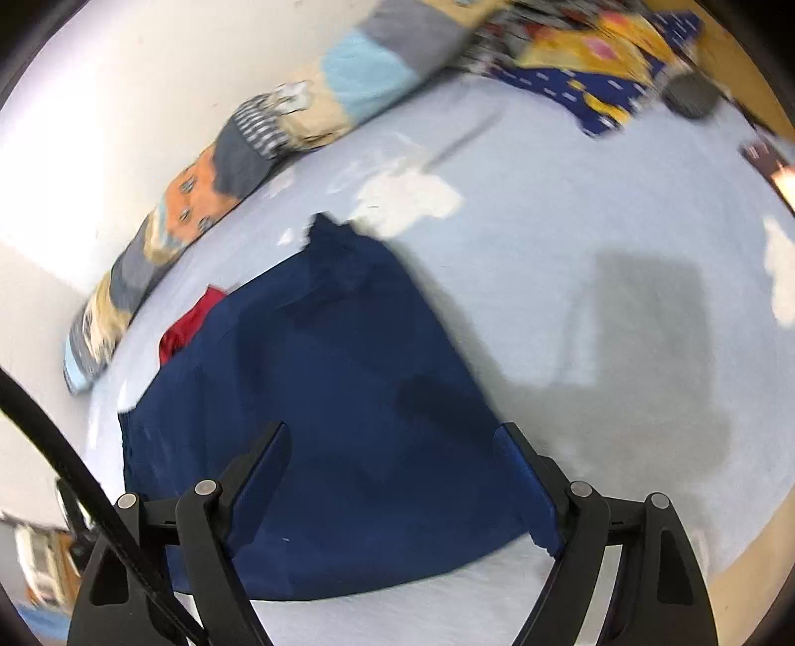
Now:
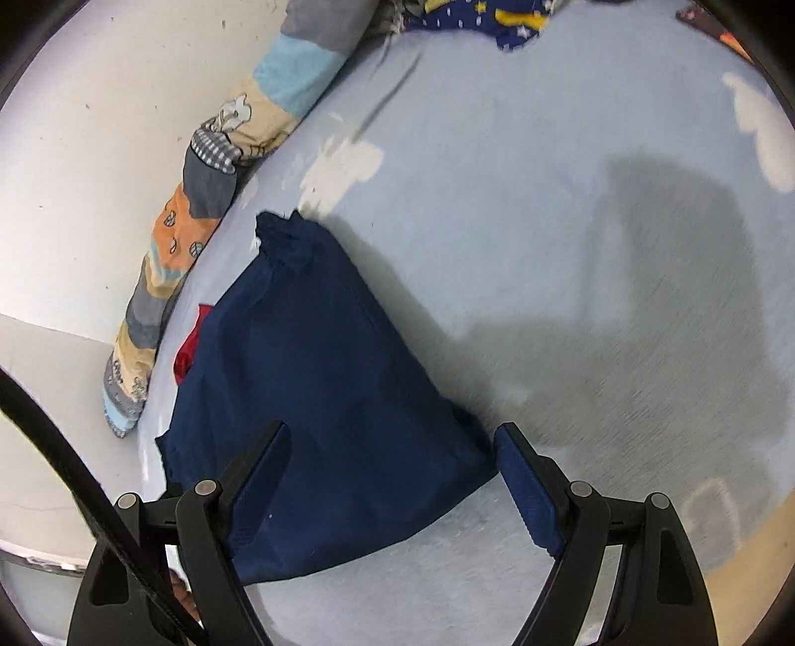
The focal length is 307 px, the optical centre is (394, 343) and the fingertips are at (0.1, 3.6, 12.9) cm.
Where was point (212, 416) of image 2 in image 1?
[206, 409]
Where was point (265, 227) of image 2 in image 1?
[318, 230]
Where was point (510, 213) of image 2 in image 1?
[585, 296]
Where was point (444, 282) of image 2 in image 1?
[520, 344]
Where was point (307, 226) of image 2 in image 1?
[369, 244]
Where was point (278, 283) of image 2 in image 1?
[318, 291]
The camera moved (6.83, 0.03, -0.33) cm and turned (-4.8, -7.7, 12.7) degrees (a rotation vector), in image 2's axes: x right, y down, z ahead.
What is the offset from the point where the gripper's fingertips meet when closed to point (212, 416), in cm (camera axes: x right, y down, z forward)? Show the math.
In image 1: (206, 409)
Lens distortion: too large to triangulate
Depth by eye ≈ 28.2 cm
Right of the camera ≈ -19.6 cm
Down from the camera ≈ 7.9 cm
Offset = (right, down, depth) - fingertips = (-19.6, 7.9, 28.2) - (0.1, 3.6, 12.9) = (-19.7, 4.3, 15.3) cm
If I closed now, would that point be between the fingertips? no
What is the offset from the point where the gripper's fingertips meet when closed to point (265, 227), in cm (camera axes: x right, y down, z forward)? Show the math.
In image 1: (318, 230)
Lens distortion: too large to triangulate
Depth by eye ≈ 25.7 cm
Right of the camera ≈ -12.2 cm
Down from the camera ≈ -11.0 cm
Offset = (right, down, depth) - fingertips = (-12.2, -11.0, 25.7) - (0.1, 3.6, 12.9) = (-12.3, -14.6, 12.8) cm
If I closed now, would that point be between the fingertips? no
